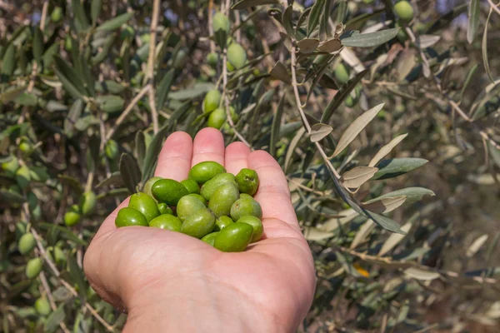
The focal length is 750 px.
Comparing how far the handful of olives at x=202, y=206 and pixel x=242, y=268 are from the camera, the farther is the handful of olives at x=202, y=206.
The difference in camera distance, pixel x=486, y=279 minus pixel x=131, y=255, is 13.1 cm.
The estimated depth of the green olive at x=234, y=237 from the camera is 40.6 cm.
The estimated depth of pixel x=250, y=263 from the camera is 38.6 cm.
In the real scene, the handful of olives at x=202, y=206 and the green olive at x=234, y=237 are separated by 5.9 cm, point to point.
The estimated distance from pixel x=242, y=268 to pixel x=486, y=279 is 21.8 cm.
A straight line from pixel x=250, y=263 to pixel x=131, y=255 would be 6.2 cm long.
